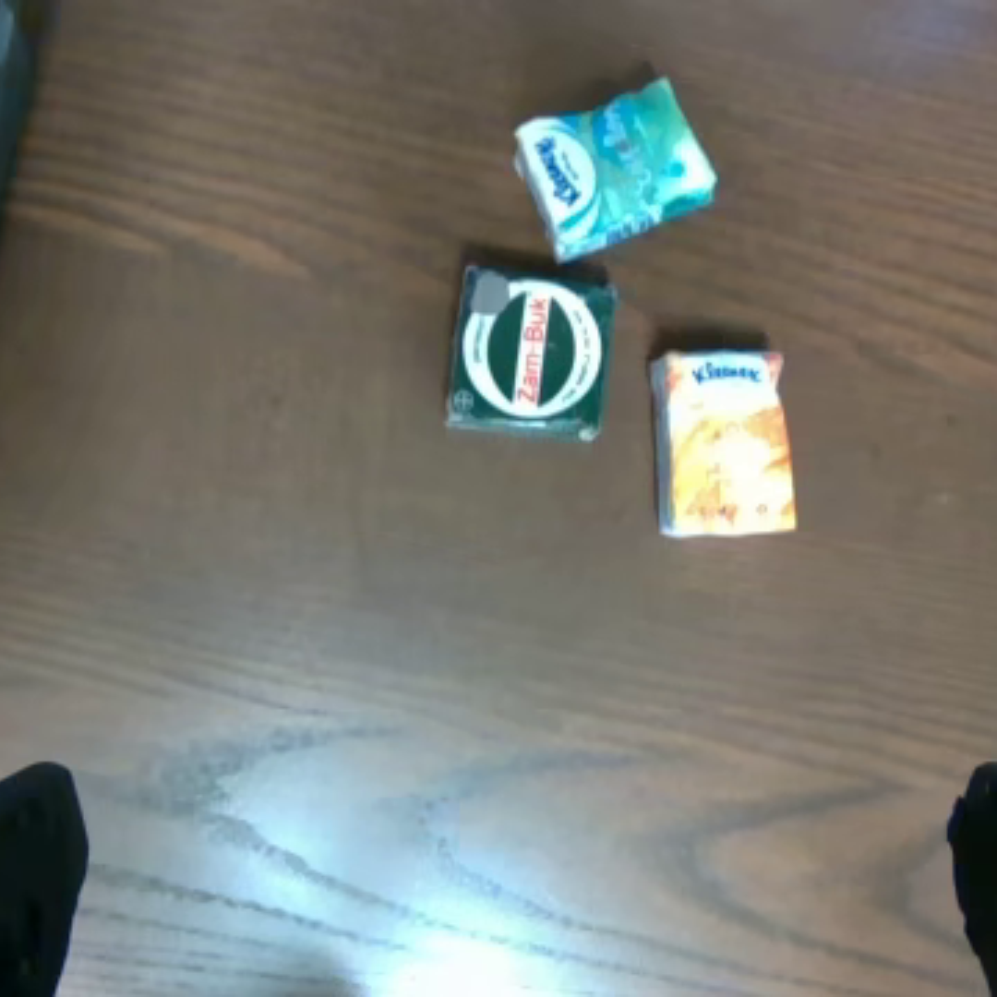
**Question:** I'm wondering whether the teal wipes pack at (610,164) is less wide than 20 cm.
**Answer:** yes

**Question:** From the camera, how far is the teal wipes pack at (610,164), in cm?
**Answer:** 35.7 cm

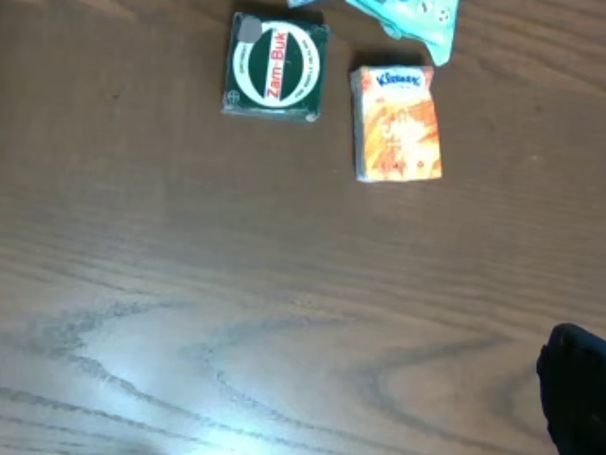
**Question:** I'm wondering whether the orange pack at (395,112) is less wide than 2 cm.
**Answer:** no

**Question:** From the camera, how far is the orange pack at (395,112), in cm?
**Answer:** 35.6 cm

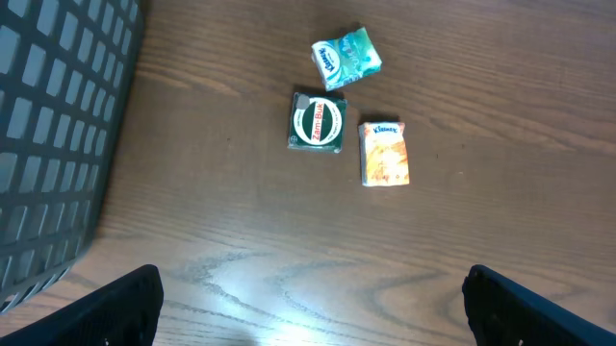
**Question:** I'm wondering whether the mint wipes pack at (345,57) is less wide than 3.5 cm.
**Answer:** no

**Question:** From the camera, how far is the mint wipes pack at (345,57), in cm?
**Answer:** 35.7 cm

